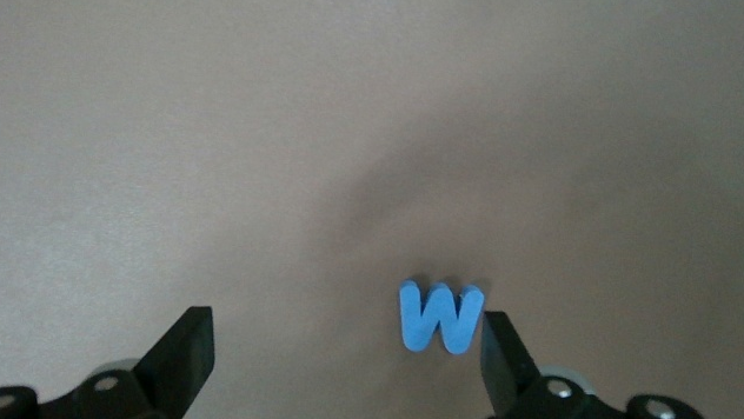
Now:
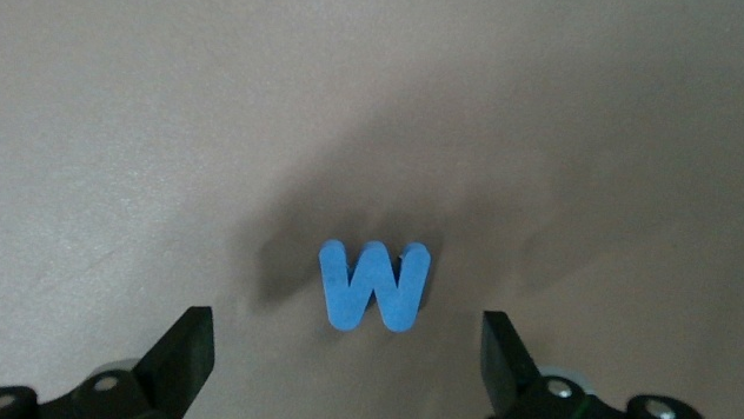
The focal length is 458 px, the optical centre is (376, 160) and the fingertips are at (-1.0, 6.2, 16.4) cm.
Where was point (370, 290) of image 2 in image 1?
[436, 321]
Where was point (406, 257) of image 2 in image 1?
[465, 296]
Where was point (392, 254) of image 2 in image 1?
[454, 293]
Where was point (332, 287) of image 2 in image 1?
[408, 318]
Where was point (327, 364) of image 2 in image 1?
[398, 378]
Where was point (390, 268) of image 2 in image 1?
[452, 304]
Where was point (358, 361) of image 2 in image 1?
[422, 377]
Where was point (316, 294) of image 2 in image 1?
[394, 323]
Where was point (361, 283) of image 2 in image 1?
[430, 315]
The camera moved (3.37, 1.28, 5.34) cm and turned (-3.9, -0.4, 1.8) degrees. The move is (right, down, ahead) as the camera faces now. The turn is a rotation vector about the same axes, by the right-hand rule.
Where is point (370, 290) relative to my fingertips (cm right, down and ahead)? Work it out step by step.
Same point in image 1: (436, 321)
Lens distortion: small
Without the rotation = (436, 321) rotated by (3.9, 0.4, -1.8) degrees = (442, 285)
Parallax in x = 442 − 370 = 72 px
Pixels from centre = 442 − 376 = 66 px
Depth = (focal length × move right − pixels from centre × move ahead) ÷ parallax = (458 × 3.37 − 66 × 5.34) ÷ 72 = (1543.46 − 352.44) ÷ 72 = 1191.02 ÷ 72 = 16.5 cm
Right of the camera = (x − centre x) × depth ÷ focal length = (370 − 376) × 16.5 ÷ 458 = -0.2 cm
Down from the camera = (y − centre y) × depth ÷ focal length = (290 − 160) × 16.5 ÷ 458 = 4.7 cm
Offset = (right, down, depth) − fingertips = (-0.2, 4.7, 16.5) − (-1.0, 6.2, 16.4) = (0.8, -1.5, 0.1) cm
Between the fingers? maybe
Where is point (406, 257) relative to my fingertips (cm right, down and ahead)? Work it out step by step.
Same point in image 1: (465, 296)
Lens distortion: small
Without the rotation = (465, 296) rotated by (3.9, 0.4, -1.8) degrees = (470, 260)
Parallax in x = 470 − 406 = 64 px
Pixels from centre = 470 − 376 = 94 px
Depth = (focal length × move right − pixels from centre × move ahead) ÷ parallax = (458 × 3.37 − 94 × 5.34) ÷ 64 = (1543.46 − 501.96) ÷ 64 = 1041.5 ÷ 64 = 16.3 cm
Right of the camera = (x − centre x) × depth ÷ focal length = (406 − 376) × 16.3 ÷ 458 = 1.1 cm
Down from the camera = (y − centre y) × depth ÷ focal length = (257 − 160) × 16.3 ÷ 458 = 3.5 cm
Offset = (right, down, depth) − fingertips = (1.1, 3.5, 16.3) − (-1.0, 6.2, 16.4) = (2.1, -2.7, -0.1) cm
Between the fingers? no
